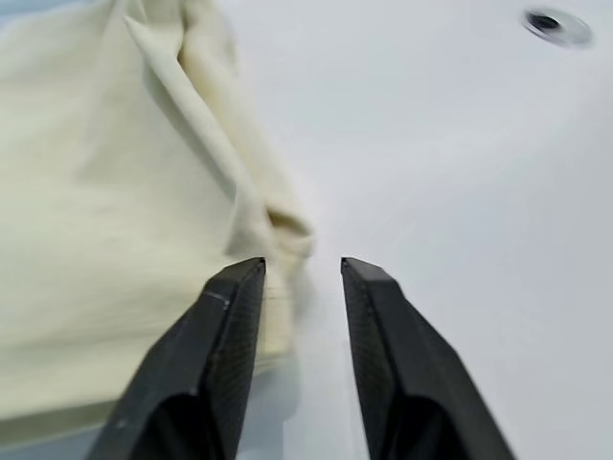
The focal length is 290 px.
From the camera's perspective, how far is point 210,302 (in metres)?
0.068

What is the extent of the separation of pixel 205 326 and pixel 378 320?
0.038 m

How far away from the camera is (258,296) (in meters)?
0.087

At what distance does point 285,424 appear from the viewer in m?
0.108

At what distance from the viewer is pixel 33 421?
94 millimetres

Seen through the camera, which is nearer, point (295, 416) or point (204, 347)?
point (204, 347)

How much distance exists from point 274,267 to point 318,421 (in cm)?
5.9

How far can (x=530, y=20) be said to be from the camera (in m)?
0.258

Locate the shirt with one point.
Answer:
(105, 191)

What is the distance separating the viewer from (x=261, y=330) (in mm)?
103

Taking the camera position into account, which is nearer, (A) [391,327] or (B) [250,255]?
(A) [391,327]

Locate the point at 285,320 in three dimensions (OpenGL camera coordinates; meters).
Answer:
(-0.007, -0.027, -0.106)

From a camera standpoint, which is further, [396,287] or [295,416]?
[295,416]

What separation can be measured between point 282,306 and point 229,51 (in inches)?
7.90

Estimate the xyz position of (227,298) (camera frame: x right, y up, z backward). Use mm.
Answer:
(-19, -12, -69)

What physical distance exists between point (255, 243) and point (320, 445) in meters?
0.077

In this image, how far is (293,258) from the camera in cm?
11.5

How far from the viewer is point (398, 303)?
70 mm
